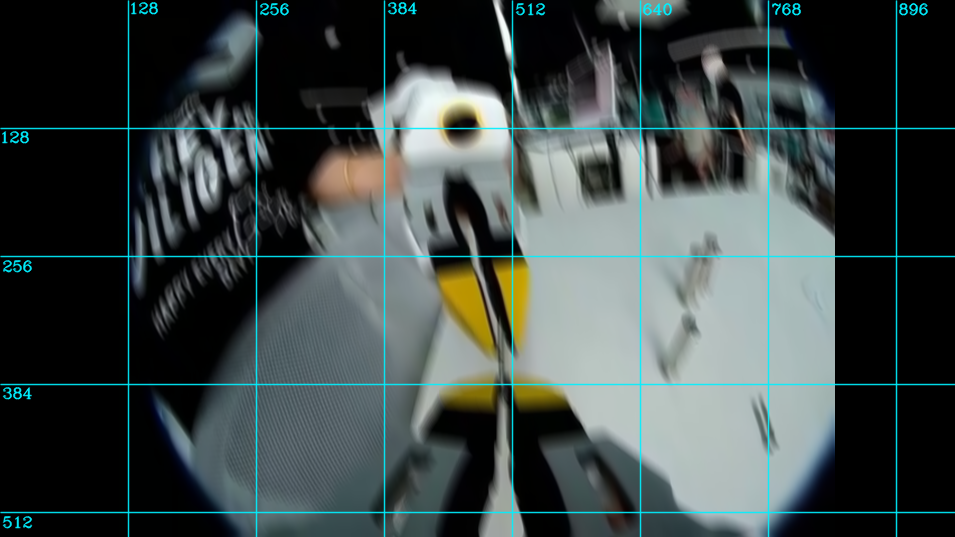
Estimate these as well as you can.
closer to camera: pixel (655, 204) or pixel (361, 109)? pixel (655, 204)
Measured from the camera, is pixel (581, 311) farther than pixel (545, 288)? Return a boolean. False
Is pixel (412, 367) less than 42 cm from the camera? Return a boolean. True
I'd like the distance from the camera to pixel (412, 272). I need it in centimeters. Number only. 32.2
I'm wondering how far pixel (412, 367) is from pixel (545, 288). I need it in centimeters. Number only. 19.6
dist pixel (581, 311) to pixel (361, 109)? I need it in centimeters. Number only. 507.4
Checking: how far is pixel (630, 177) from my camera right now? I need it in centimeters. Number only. 170.5
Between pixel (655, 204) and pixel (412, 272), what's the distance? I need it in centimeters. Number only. 51.7
